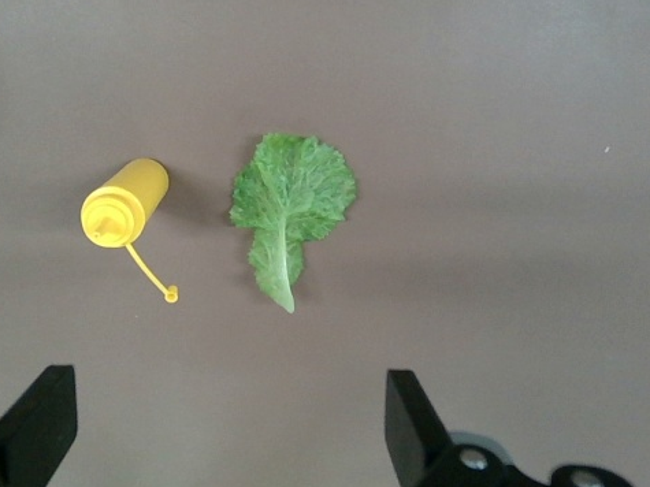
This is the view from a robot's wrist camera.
- Starting at the yellow squeeze bottle @ (117, 212) and applying the offset to the green lettuce leaf twice, on which side of the green lettuce leaf do you land, left or right?
= right
- For a person standing opposite the camera and facing it, which side of the green lettuce leaf is the yellow squeeze bottle @ (117, 212) on from their point of view, right or left?
= right
